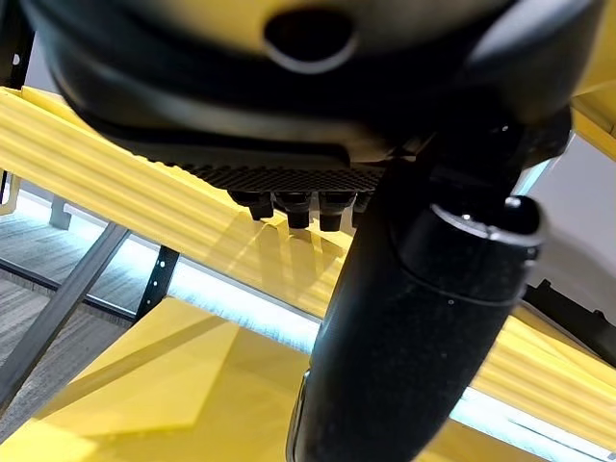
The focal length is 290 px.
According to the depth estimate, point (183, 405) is 43.8 centimeters from the camera.
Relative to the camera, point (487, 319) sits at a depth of 6.5 centimeters.
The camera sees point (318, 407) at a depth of 8.1 centimeters.
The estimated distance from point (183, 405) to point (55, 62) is 50.2 centimeters.
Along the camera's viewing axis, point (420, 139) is 6.3 centimeters out.
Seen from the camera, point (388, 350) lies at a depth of 7.2 centimeters.
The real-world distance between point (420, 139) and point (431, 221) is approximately 1.8 centimeters.
